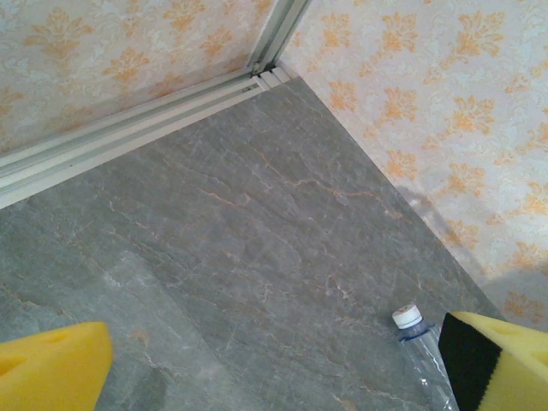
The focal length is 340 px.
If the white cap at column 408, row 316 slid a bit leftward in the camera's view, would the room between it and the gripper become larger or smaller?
Smaller

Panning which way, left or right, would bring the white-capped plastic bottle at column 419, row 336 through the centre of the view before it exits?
Right

